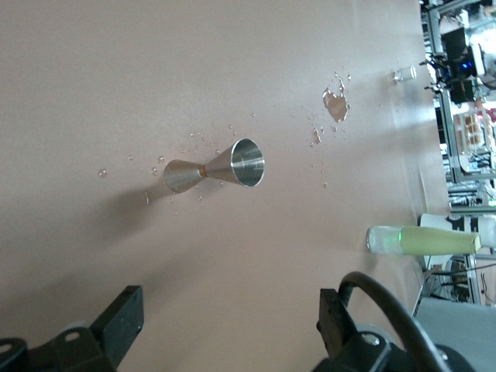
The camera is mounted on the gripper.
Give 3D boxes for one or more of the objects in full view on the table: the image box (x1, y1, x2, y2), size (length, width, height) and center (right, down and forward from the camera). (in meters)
- metal double jigger: [164, 139, 264, 193], [0.046, 0.045, 0.116], [-0.042, -0.019, 0.332] m

